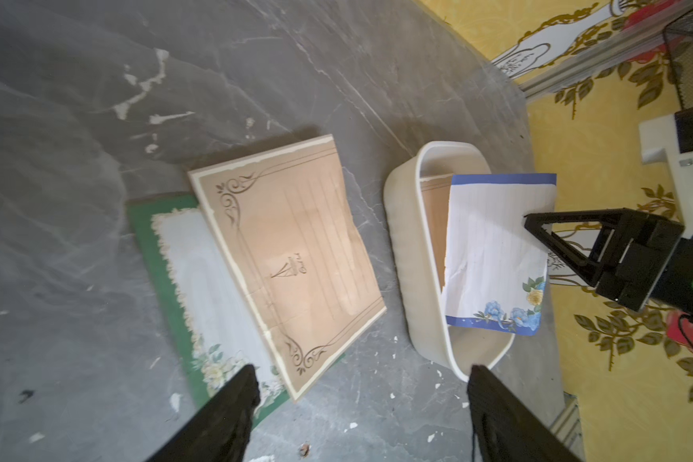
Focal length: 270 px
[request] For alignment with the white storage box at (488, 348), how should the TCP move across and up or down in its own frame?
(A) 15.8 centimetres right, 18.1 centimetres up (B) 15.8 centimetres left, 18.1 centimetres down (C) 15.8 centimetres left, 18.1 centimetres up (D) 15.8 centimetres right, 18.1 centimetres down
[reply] D
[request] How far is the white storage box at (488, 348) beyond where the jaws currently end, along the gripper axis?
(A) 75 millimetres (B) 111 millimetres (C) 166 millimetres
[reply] C
